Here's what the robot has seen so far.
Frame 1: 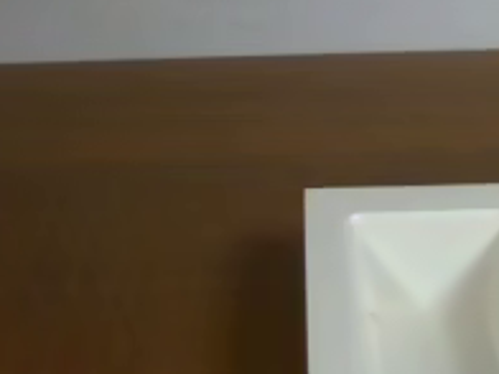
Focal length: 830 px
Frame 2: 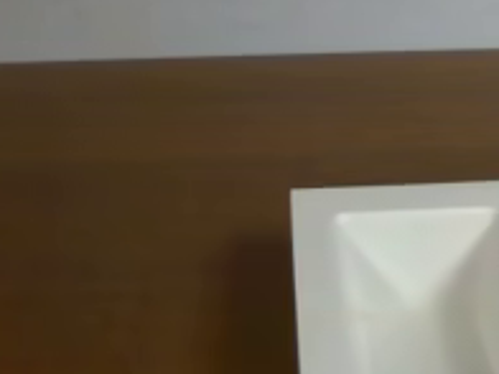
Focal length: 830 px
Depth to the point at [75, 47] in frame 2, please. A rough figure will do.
0.61 metres

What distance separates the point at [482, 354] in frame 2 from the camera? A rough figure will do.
0.34 metres

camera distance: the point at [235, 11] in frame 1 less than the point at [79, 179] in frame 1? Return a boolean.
False

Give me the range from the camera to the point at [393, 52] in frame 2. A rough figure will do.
0.60 metres

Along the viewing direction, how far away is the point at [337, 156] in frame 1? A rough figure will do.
0.48 metres

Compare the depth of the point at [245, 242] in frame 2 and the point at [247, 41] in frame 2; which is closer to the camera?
The point at [245, 242] in frame 2

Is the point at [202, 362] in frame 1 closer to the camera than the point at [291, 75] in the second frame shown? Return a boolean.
True

